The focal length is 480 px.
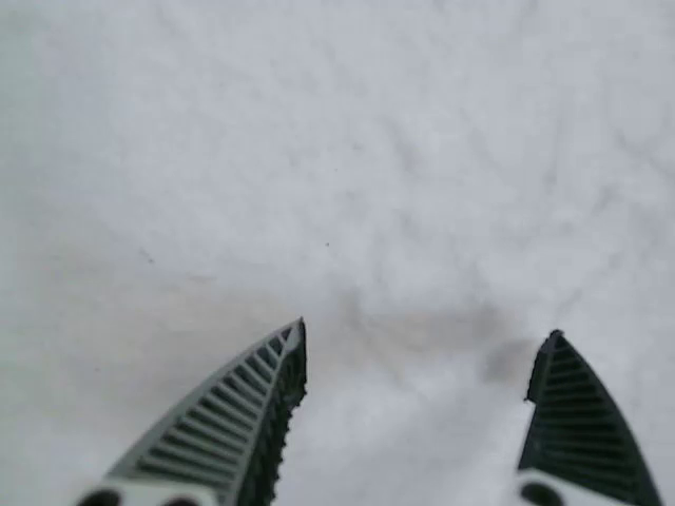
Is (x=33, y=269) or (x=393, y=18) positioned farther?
(x=33, y=269)

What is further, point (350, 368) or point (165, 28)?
point (350, 368)

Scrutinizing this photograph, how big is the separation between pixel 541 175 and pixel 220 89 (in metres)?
0.077

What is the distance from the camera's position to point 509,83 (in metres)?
0.108

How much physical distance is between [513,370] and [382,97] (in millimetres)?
80

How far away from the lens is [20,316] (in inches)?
5.11

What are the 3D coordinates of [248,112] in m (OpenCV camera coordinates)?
(-0.018, -0.031, 0.112)

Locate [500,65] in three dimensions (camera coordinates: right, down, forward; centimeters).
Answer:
(3.9, -4.0, 10.7)

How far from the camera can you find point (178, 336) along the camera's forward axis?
131 millimetres

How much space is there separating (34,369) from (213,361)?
5.1 centimetres

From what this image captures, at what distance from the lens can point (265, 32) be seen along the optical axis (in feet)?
0.348

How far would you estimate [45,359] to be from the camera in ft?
0.440

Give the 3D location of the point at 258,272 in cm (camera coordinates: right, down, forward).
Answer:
(-1.7, 0.7, 12.4)

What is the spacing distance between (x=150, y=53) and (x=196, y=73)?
0.011 m

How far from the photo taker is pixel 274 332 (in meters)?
0.127

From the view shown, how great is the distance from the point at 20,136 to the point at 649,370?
0.559 feet

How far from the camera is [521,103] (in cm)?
10.9

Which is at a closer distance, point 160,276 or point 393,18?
point 393,18

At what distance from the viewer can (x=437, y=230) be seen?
119mm

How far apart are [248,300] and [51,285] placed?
0.052m

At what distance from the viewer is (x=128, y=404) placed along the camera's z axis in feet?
0.452
